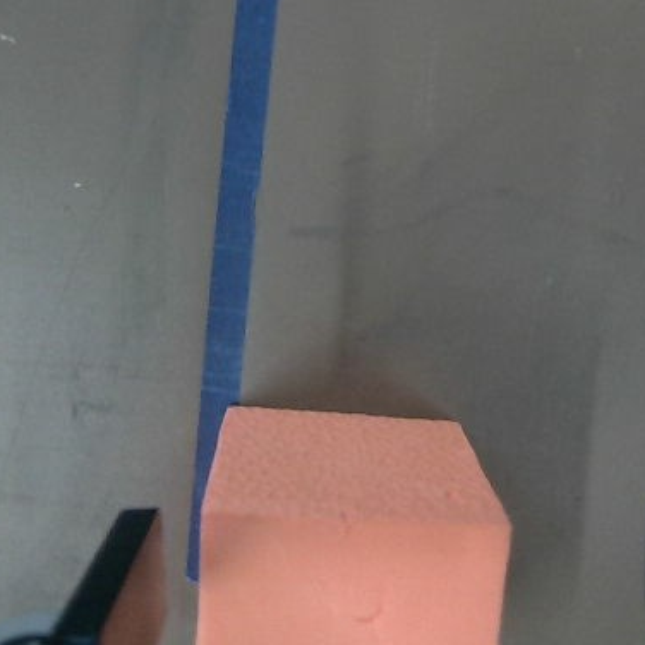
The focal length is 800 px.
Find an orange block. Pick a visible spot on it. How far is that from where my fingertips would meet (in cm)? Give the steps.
Where the fingertips would meet: at (400, 522), depth: about 16.0 cm
Orange block: at (355, 529), depth: about 14.7 cm
Forward = object depth - fingertip depth = 14.7 - 16.0 = -1.3 cm
Right of the fingertips: about -0.9 cm
Down from the fingertips: about -0.4 cm
Straight-line distance = sqrt(forward^2 + right^2 + down^2) = sqrt((-1.3)^2 + (-0.9)^2 + (-0.4)^2) = 1.6 cm
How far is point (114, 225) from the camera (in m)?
0.200
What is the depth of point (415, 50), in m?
0.196
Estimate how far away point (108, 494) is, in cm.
20.8
